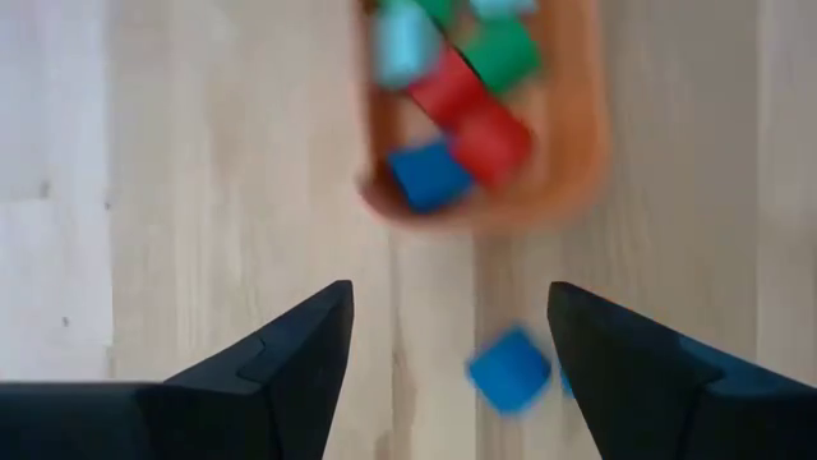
Given the light blue block @ (406, 33) and the red block @ (452, 91), the object closer to the gripper's fingertips is the red block.
The photo shows the orange bowl @ (557, 102), relative to the light blue block @ (406, 33), on the right.
